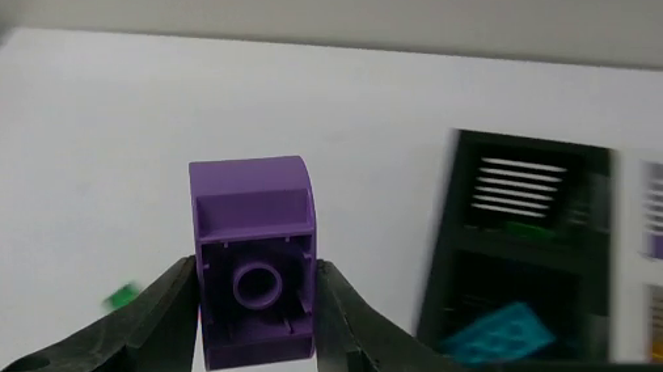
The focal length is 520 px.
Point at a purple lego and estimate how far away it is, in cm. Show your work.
Location: (254, 203)
Edges: (249, 159), (265, 363)
Apparent size = √((265 - 249)² + (363 - 159)²) = 205 px
Physical size ≈ 5.8 cm
Distance from the camera = focal length · physical size / apparent size = 520 · 5.8 / 205 = 14.7 cm
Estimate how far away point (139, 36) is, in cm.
74.9
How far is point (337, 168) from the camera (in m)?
0.549
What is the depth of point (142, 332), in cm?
9.2
